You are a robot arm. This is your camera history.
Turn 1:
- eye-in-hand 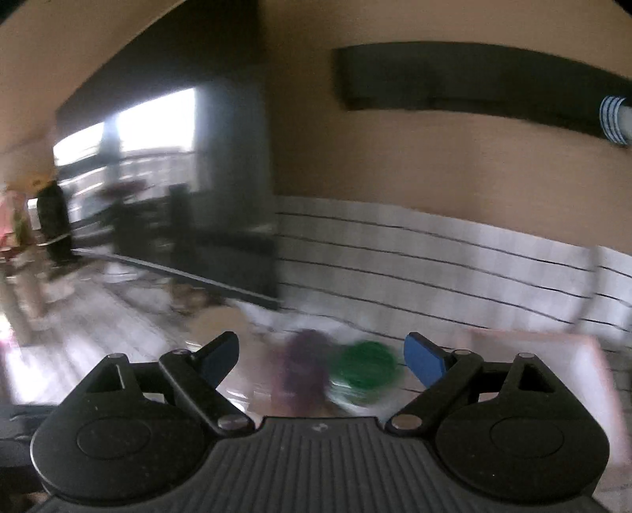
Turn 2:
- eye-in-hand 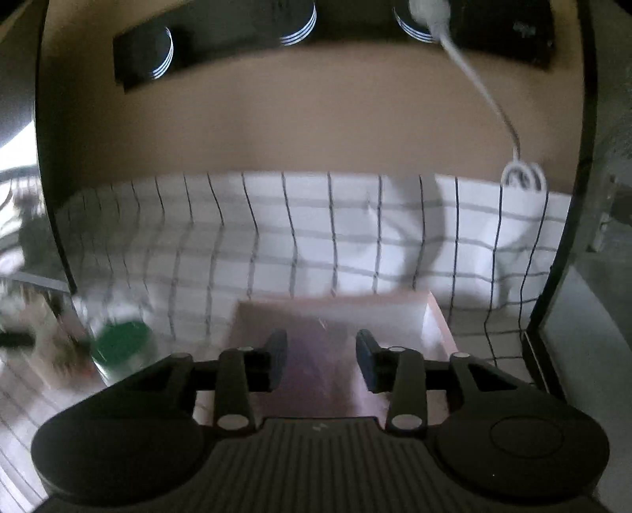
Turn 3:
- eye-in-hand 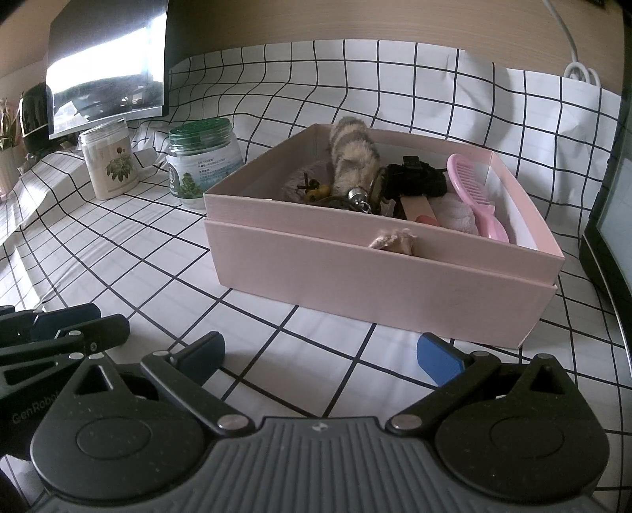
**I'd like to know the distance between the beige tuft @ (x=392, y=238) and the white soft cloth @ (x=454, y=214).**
Roughly 8.5 cm

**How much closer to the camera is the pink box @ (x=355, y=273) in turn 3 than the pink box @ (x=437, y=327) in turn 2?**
10.4 cm

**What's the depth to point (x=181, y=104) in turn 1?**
Roughly 29.1 cm

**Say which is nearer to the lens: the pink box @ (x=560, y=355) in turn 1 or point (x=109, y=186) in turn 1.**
The pink box @ (x=560, y=355) in turn 1

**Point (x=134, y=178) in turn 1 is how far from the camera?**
Roughly 39.3 cm

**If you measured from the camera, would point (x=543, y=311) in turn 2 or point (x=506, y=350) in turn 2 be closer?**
Point (x=543, y=311) in turn 2

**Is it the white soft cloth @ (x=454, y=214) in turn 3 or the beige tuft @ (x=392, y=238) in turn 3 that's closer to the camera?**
The beige tuft

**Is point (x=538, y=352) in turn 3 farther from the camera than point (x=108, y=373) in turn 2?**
Nope

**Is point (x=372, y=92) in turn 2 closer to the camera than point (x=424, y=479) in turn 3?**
Nope

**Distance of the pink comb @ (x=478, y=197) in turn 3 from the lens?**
Roughly 19.3 cm

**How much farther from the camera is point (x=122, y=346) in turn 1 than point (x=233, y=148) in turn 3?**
11.0 cm

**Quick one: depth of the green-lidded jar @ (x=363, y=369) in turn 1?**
Roughly 27.2 cm

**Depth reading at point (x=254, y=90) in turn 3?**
Roughly 36.4 cm

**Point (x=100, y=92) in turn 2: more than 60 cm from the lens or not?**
Nope

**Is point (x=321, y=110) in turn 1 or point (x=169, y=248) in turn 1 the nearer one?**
Point (x=321, y=110) in turn 1

